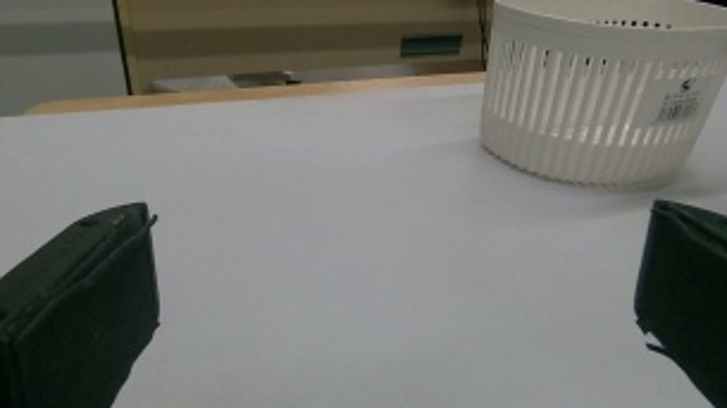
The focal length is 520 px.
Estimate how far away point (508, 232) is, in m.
0.285
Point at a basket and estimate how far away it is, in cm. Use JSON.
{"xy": [611, 63], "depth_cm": 28.9}
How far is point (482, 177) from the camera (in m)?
0.341
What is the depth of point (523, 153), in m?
0.340
